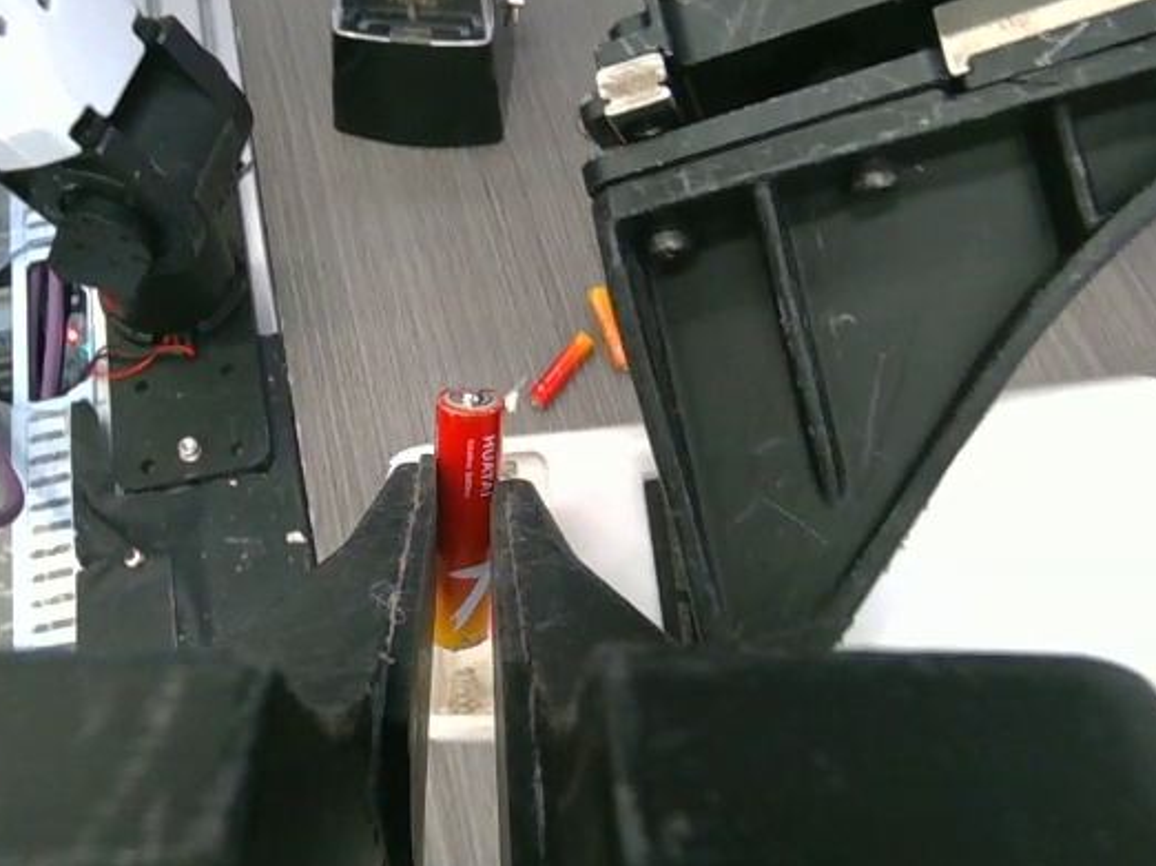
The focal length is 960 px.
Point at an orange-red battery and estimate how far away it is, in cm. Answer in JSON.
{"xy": [468, 437], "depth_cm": 14.0}
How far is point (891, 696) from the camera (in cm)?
3.3
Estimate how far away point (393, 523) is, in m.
0.115
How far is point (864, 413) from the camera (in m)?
0.138
